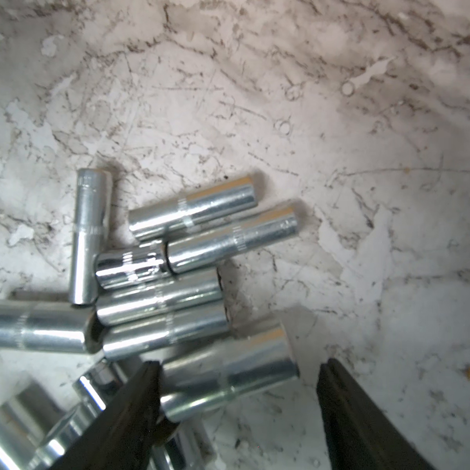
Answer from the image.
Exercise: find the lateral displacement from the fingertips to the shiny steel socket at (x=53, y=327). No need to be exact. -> left 67 millimetres
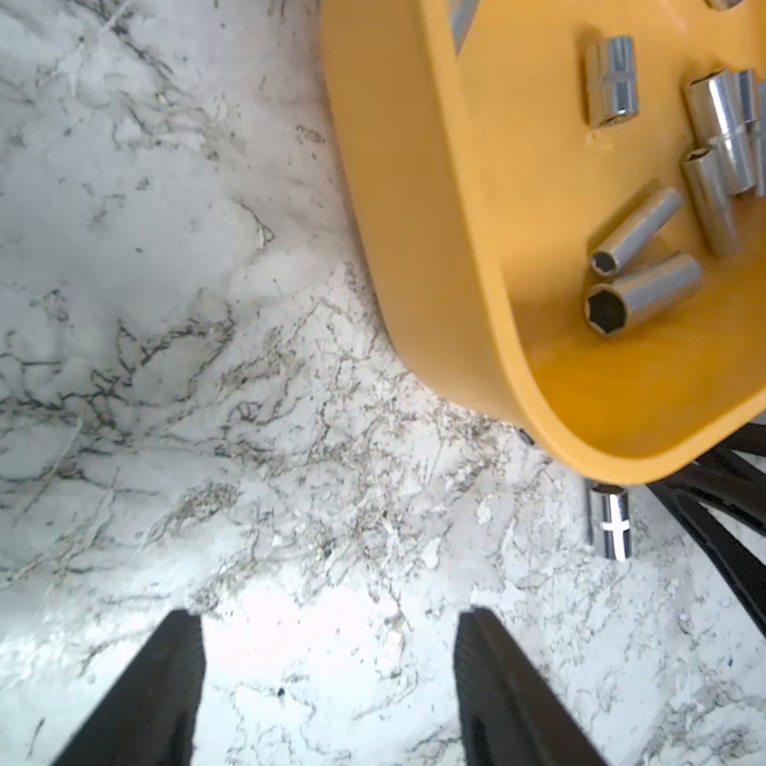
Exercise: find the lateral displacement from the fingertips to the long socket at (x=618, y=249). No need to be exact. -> right 110 millimetres
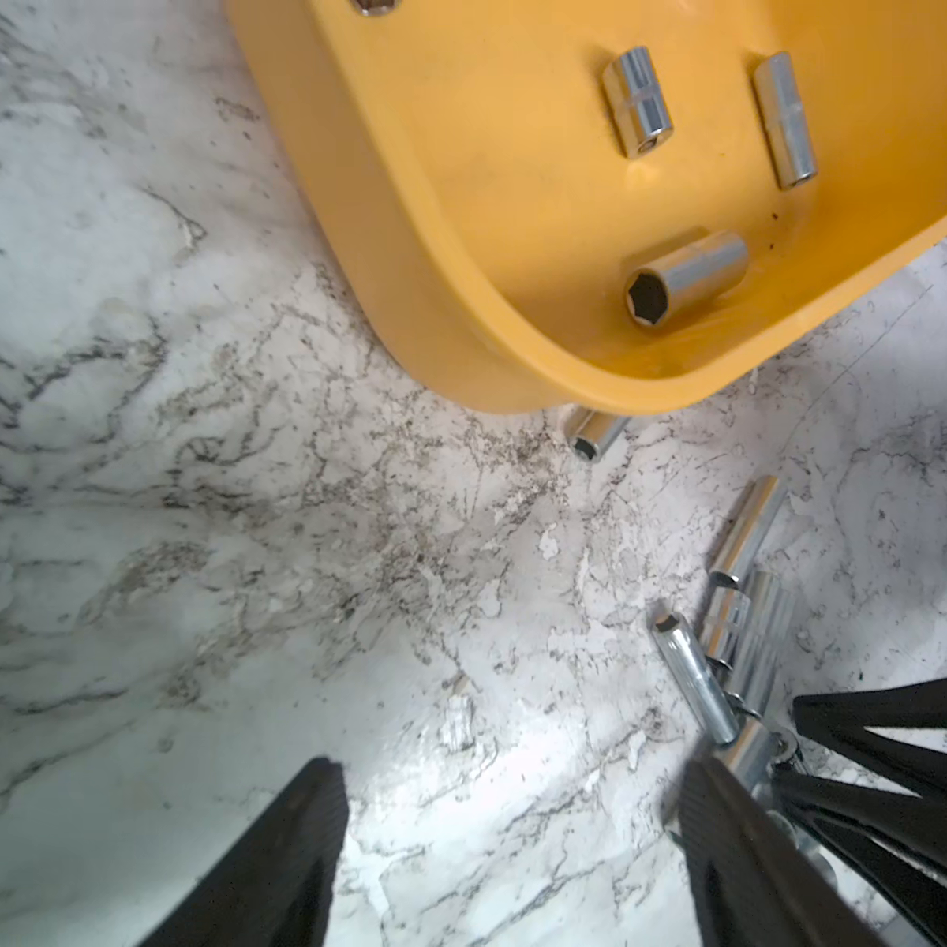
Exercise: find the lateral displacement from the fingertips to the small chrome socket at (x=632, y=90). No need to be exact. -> right 42 millimetres
